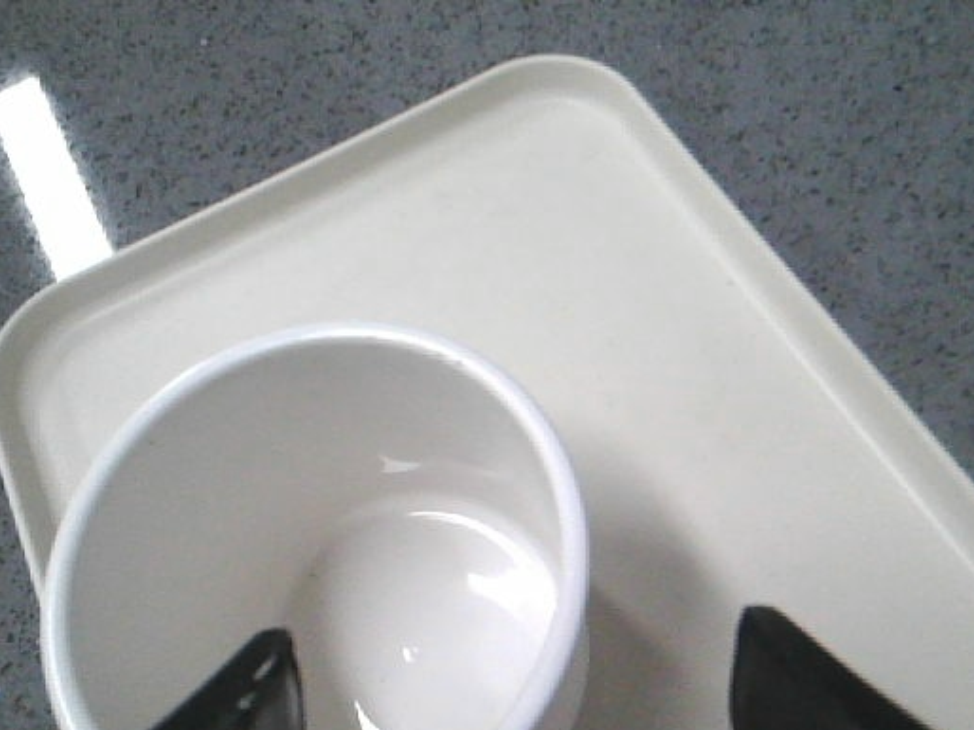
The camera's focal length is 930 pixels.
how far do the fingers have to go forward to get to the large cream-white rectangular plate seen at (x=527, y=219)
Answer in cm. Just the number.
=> 20.4
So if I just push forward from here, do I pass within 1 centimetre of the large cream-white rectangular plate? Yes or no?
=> no
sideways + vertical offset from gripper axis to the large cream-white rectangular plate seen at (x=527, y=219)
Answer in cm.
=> right by 0.2 / up by 3.0
